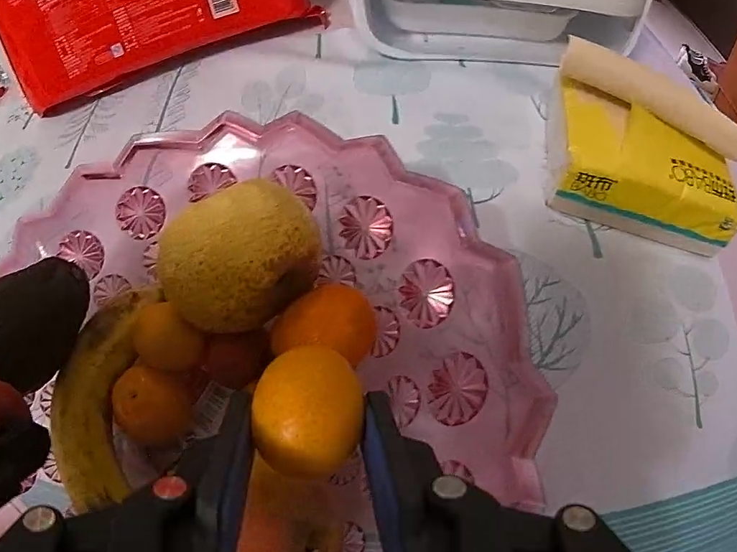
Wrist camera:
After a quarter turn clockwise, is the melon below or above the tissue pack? above
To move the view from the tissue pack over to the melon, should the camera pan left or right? left
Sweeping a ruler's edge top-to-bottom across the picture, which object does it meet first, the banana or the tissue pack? the tissue pack
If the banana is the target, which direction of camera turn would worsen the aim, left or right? right
